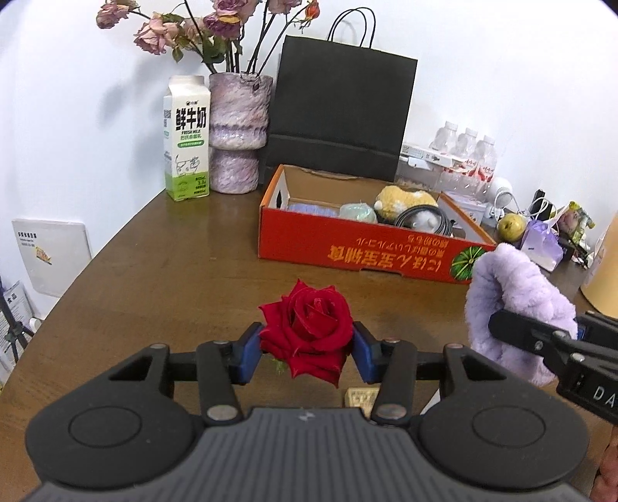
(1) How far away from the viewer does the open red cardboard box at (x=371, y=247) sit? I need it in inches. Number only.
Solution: 13.6
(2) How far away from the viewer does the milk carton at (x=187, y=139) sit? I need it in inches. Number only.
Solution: 17.4
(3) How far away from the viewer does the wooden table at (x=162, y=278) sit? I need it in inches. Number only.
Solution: 11.7
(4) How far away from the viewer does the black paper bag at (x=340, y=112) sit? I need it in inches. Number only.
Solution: 18.8
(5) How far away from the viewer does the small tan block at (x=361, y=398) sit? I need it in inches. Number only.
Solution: 7.6
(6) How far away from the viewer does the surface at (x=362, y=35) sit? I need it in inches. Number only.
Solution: 19.0
